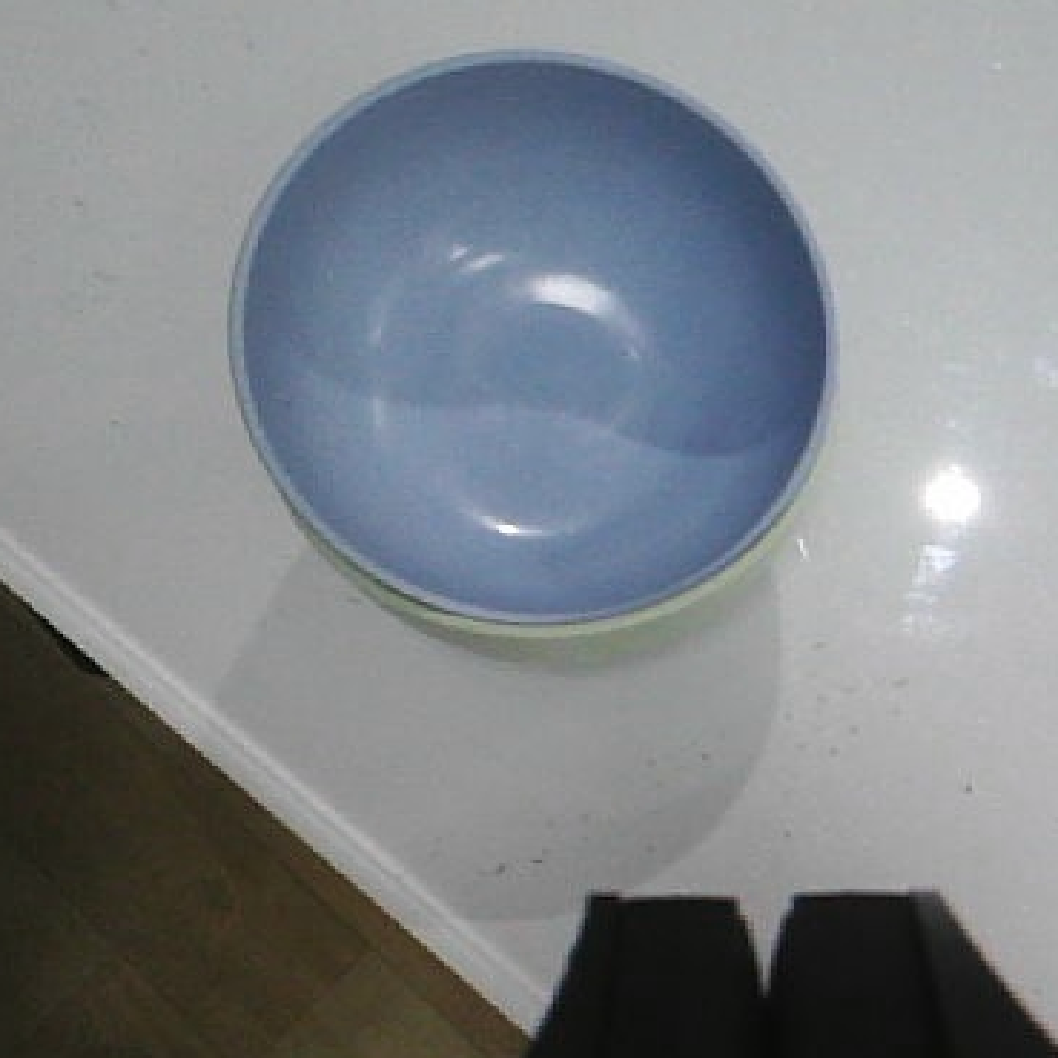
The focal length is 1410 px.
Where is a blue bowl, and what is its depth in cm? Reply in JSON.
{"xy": [534, 322], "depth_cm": 38.1}
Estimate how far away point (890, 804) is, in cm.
34.9
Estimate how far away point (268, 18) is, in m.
0.47
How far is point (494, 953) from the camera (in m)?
0.33
